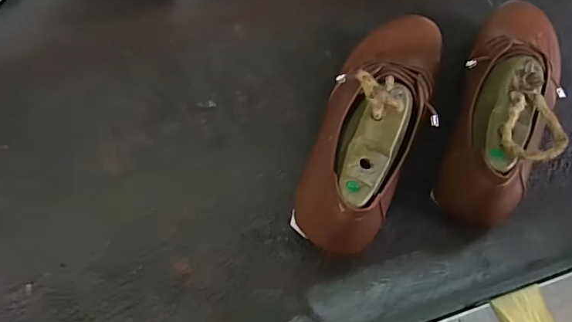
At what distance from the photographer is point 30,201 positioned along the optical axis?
0.359 m

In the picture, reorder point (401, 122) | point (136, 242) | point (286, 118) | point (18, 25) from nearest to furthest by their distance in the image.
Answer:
point (401, 122) → point (136, 242) → point (286, 118) → point (18, 25)

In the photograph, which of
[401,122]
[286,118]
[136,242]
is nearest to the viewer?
[401,122]

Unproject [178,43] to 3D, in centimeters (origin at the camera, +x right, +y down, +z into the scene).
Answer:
(-11.0, -12.1, 44.8)

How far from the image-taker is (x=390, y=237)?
0.358 m

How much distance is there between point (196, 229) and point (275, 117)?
125mm

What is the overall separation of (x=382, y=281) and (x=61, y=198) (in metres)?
0.266

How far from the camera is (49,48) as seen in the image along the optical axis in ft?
1.432

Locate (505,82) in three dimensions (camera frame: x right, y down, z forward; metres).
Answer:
(0.171, -0.062, 0.336)

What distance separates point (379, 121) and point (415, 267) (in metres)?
0.123

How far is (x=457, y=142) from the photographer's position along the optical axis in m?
0.349

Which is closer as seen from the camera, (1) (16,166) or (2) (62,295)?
(2) (62,295)

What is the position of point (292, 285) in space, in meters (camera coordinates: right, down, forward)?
(0.005, 0.094, 0.336)

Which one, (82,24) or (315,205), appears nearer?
(315,205)

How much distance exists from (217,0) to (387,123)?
0.273m

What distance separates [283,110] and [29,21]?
0.951 feet

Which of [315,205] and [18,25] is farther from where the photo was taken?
[18,25]

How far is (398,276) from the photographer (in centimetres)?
34.3

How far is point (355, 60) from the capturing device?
1.337ft

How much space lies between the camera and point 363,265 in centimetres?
34.5

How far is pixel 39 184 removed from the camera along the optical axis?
0.365 m

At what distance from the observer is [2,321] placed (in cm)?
31.6

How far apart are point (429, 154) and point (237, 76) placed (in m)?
0.196
